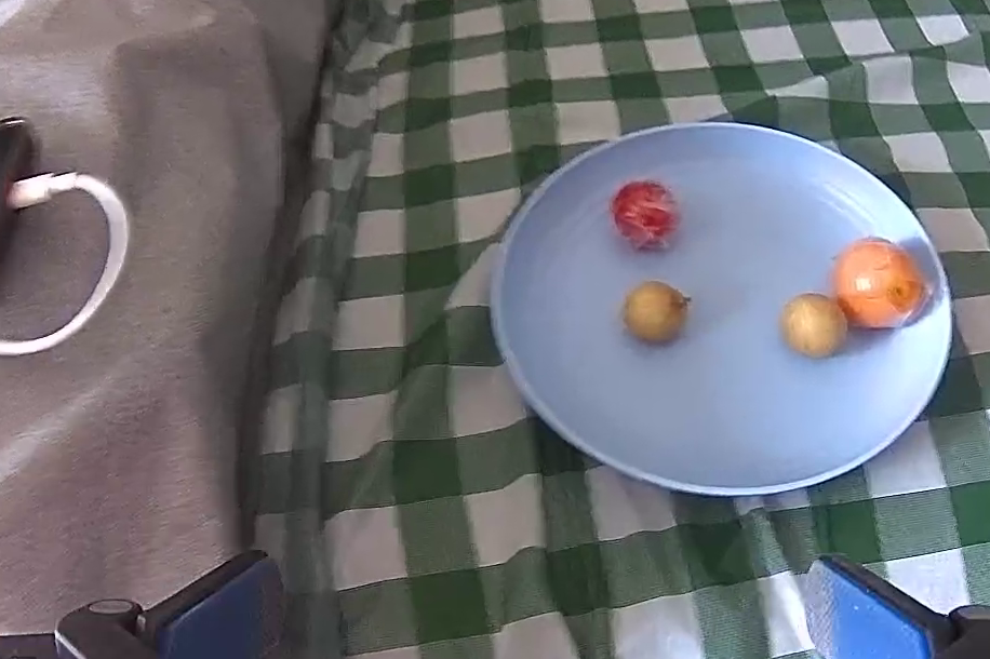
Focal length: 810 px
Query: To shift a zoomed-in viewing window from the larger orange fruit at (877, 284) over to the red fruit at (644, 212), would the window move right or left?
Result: Left
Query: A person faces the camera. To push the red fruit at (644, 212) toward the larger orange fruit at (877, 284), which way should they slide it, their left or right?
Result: Left
